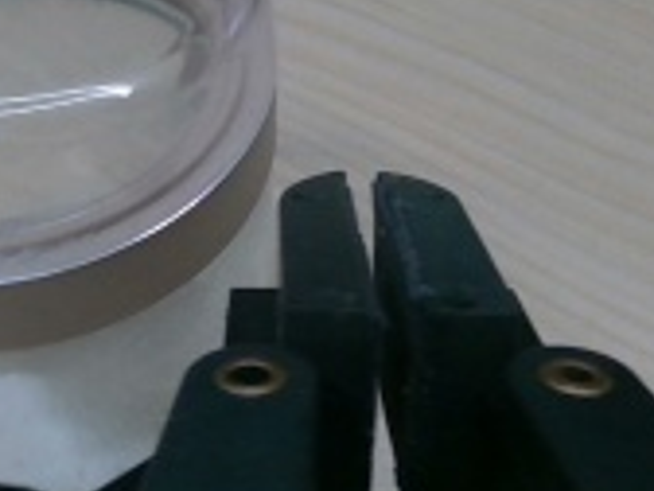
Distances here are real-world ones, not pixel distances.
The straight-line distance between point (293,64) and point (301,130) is 28 mm.
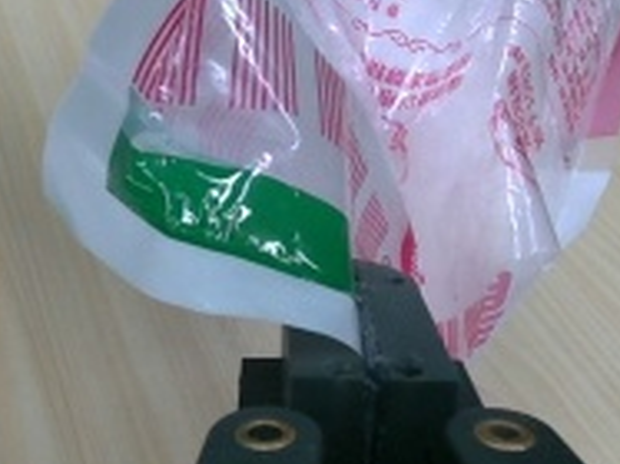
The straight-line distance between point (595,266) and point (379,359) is 311 mm.
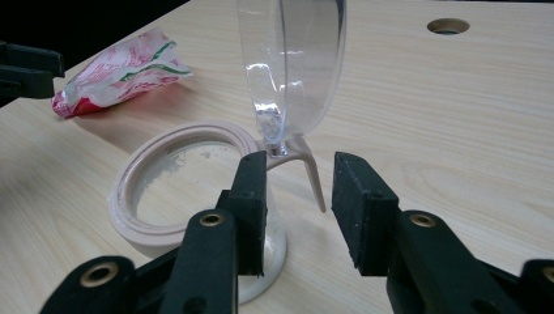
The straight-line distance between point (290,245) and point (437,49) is 300 mm.
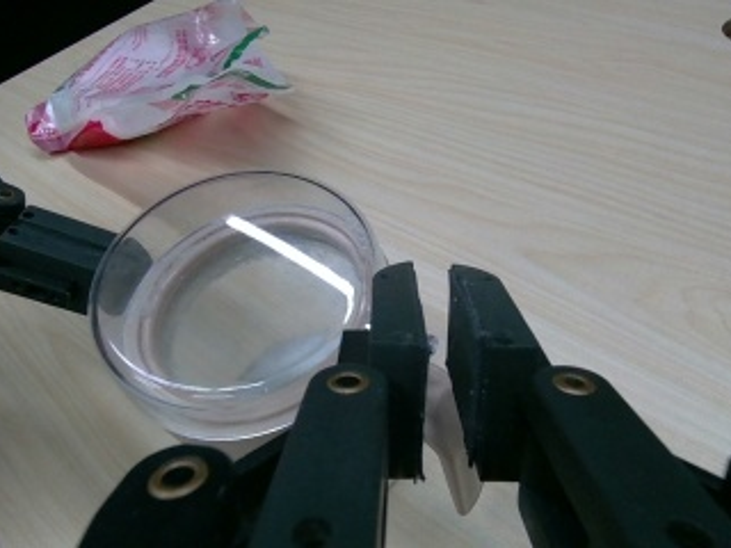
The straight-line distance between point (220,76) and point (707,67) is 320 mm.
